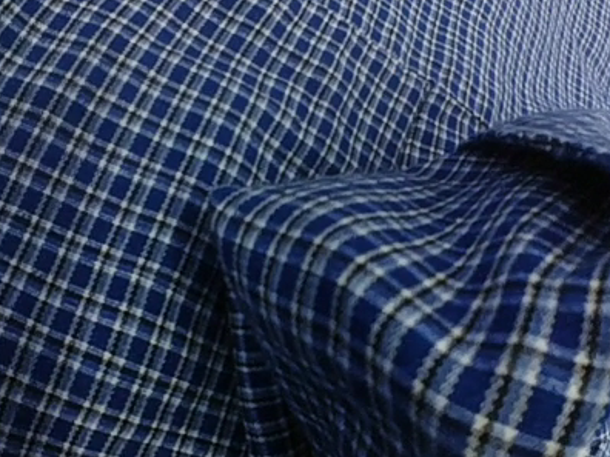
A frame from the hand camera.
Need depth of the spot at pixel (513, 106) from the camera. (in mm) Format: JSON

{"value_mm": 171}

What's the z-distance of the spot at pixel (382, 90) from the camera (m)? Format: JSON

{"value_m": 0.139}

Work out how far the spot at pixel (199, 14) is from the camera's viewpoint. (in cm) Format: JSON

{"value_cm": 11.3}

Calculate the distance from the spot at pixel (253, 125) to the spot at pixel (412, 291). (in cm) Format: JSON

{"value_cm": 6.6}

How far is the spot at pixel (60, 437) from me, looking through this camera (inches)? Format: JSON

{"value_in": 3.2}

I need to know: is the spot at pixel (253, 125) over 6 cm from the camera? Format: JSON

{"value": true}

